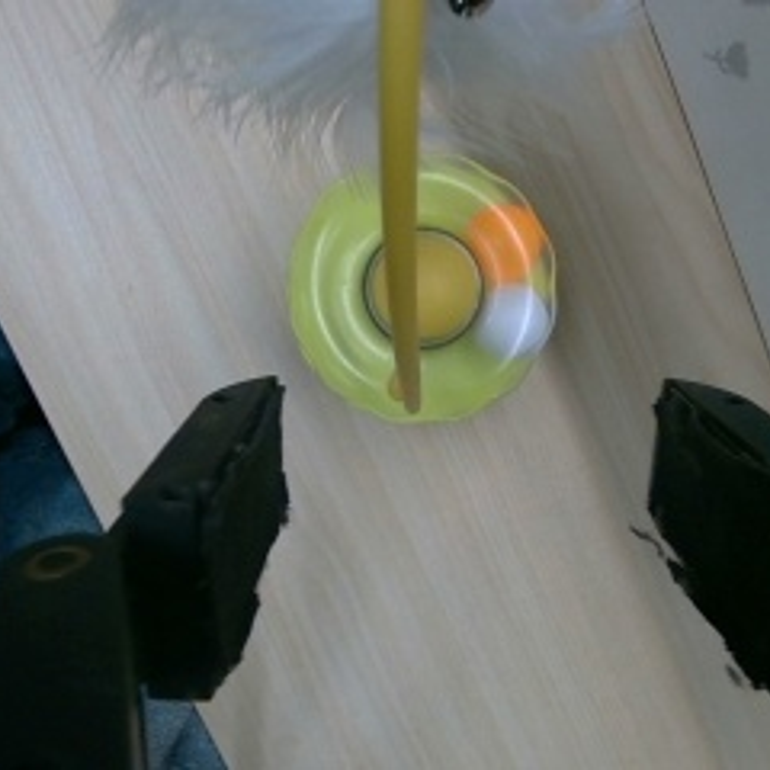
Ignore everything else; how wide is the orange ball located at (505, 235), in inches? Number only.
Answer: 0.9
